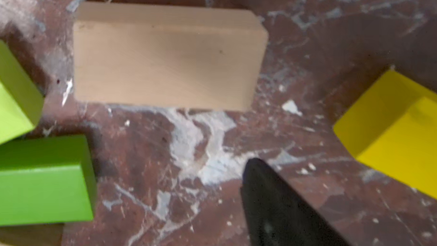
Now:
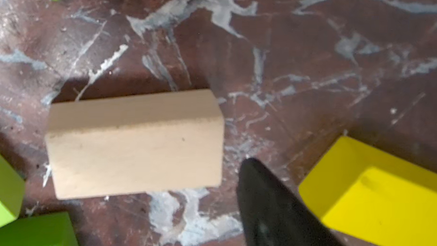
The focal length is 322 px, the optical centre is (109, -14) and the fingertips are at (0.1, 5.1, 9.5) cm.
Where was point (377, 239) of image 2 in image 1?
[417, 183]
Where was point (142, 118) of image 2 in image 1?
[179, 21]
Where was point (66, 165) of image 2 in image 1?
[91, 63]
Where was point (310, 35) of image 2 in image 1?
out of view
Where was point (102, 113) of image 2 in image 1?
[134, 14]
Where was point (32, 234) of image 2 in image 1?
[49, 151]
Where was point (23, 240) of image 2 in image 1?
[39, 155]
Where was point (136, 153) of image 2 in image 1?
[167, 61]
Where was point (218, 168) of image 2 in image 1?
[249, 97]
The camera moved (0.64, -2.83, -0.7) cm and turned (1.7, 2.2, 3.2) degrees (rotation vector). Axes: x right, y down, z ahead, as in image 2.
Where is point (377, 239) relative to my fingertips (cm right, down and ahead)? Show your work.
Match in image 1: (417, 183)
Lens distortion: small
Without the rotation = (417, 183) rotated by (-1.7, -2.2, -3.2) degrees = (410, 172)
Shift in y = 172 - 239 = -67 px
Pixels from centre = 172 - (-14) = 186 px
Depth = (focal length * move down - pixels from centre * move ahead) / shift = (322 * (-2.83) - 186 * (-0.7)) / (-67) = (-911.26 - (-130.2)) / (-67) = -781.06 / (-67) = 11.7 cm
Right of the camera ≈ 9.8 cm
Down from the camera ≈ 8.6 cm
From the fingertips = (right, down, depth) - fingertips = (9.8, 8.6, 11.7) - (0.1, 5.1, 9.5) = (9.7, 3.5, 2.2) cm
Is that point where the fingertips would close? no
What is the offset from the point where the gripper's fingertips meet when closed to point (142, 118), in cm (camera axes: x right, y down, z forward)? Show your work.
Match in image 1: (179, 21)
Lens distortion: small
Without the rotation = (179, 21) rotated by (-1.7, -2.2, -3.2) degrees = (168, 27)
Shift in y = 27 - 118 = -91 px
Pixels from centre = 27 - (-14) = 41 px
Depth = (focal length * move down - pixels from centre * move ahead) / shift = (322 * (-2.83) - 41 * (-0.7)) / (-91) = (-911.26 - (-28.7)) / (-91) = -882.56 / (-91) = 9.7 cm
Right of the camera ≈ 1.0 cm
Down from the camera ≈ 3.7 cm
From the fingertips = (right, down, depth) - fingertips = (1.0, 3.7, 9.7) - (0.1, 5.1, 9.5) = (0.9, -1.4, 0.2) cm
Is that point where the fingertips would close? maybe
